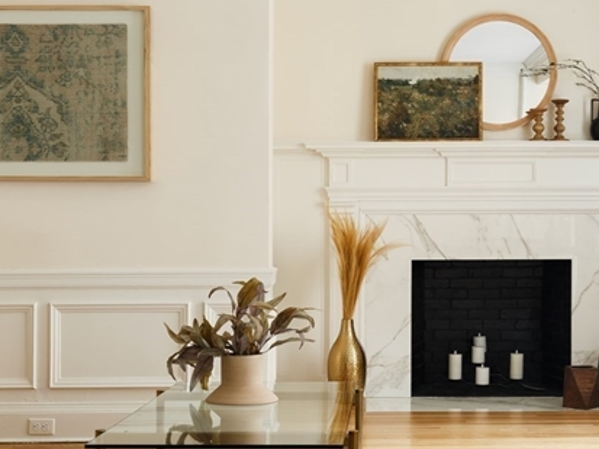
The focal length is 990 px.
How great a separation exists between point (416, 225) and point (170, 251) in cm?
161

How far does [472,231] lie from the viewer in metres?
5.63

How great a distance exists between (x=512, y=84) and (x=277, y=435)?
3517 millimetres

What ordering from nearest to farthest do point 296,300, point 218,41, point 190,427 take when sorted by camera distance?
point 190,427, point 218,41, point 296,300

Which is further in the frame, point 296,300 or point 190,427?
point 296,300

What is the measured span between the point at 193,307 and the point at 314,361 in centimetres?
116

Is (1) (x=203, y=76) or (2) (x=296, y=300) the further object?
(2) (x=296, y=300)

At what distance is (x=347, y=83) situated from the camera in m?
5.67

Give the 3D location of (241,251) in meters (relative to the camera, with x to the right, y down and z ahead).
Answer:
(-0.26, 0.12, 4.63)

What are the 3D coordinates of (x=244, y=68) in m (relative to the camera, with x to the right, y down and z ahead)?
(-0.25, -0.73, 4.62)

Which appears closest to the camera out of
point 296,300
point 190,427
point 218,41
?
point 190,427

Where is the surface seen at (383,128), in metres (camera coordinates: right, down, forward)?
(0.49, -0.55, 5.63)

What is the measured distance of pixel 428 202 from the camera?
18.4 ft

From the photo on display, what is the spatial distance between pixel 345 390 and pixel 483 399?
8.10 ft

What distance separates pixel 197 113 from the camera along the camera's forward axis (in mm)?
4630

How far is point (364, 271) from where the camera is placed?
5417mm

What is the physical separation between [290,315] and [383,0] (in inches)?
122

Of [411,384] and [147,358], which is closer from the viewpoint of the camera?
[147,358]

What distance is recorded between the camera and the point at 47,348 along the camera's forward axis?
4.66 meters

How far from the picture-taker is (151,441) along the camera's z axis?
2592mm

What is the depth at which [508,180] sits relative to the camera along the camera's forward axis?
557 centimetres

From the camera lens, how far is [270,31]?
4612mm

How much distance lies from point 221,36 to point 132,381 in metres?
1.65
